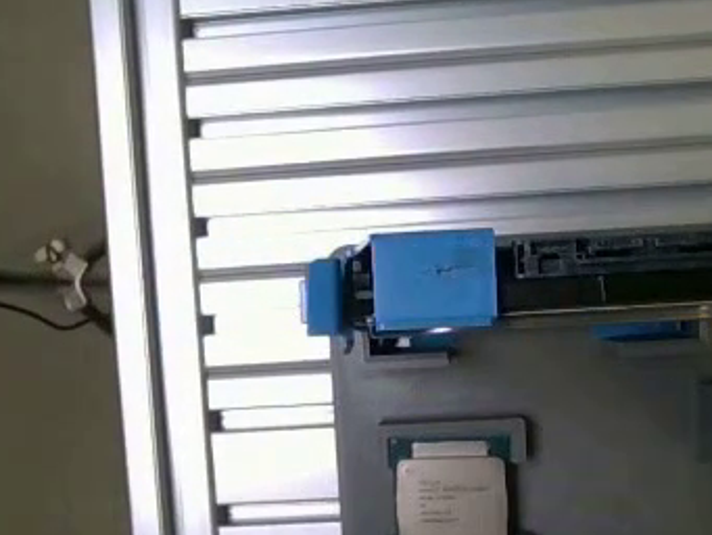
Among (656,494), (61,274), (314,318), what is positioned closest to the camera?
(314,318)

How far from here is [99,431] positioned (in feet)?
3.891

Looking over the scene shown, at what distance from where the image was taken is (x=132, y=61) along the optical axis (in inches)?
13.92

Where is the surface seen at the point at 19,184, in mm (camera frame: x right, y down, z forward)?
(-480, -115, 1225)

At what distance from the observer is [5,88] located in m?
1.236

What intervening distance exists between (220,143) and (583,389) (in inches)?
6.98

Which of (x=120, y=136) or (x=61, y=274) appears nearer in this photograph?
(x=120, y=136)

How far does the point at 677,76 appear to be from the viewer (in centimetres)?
32.5

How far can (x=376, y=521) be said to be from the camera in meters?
0.321

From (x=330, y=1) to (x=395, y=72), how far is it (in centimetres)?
3.9

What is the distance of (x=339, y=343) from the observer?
0.329 meters

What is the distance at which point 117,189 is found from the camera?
348 millimetres

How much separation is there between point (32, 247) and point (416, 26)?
1.008 m

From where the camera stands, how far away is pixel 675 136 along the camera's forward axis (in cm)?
32.4

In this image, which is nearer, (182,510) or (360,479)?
(360,479)

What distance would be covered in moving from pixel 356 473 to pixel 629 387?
0.114m

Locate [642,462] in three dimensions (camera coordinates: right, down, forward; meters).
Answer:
(0.113, 0.077, 0.312)

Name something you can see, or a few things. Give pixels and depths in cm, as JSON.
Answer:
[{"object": "cpu", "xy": [452, 504], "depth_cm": 30.6}, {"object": "grey holder", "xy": [619, 475], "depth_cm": 31.3}]
